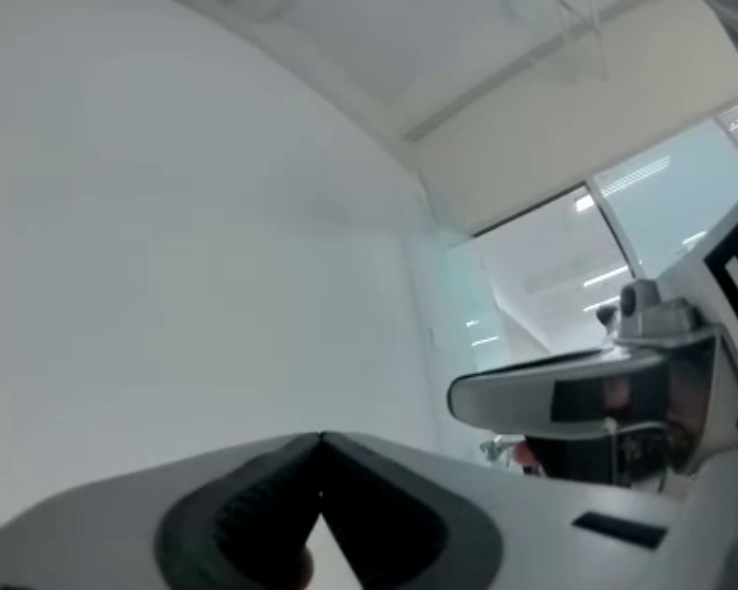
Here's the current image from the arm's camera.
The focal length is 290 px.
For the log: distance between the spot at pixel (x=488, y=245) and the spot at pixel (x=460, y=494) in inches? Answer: 120.0 in
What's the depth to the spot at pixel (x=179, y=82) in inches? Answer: 21.9 in
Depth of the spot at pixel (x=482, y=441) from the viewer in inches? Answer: 44.9 in
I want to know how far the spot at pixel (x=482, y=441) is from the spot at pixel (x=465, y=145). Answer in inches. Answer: 88.8 in
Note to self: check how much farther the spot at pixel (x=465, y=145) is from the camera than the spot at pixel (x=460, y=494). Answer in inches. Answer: 88.2 in
